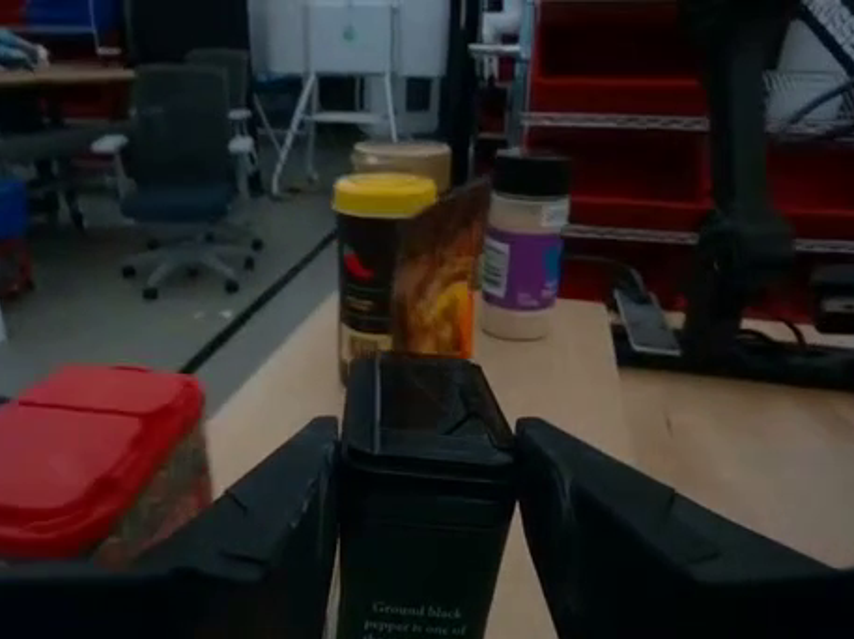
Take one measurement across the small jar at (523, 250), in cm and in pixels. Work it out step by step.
Actual size ≈ 10.7 cm
Opposite edges: (513, 339), (535, 156)
Size in pixels = √((535 − 513)² + (339 − 156)²) = 184 px
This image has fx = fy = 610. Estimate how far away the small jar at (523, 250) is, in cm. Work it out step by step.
Distance from the camera = focal length × actual size / size in pixels = 610 × 10.7 / 184 = 35.5 cm
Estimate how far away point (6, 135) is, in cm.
311.1
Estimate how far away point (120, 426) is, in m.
0.137
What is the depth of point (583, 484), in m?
0.079
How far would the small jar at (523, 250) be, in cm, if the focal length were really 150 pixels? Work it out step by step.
Distance from the camera = focal length × actual size / size in pixels = 150 × 10.7 / 184 = 8.7 cm
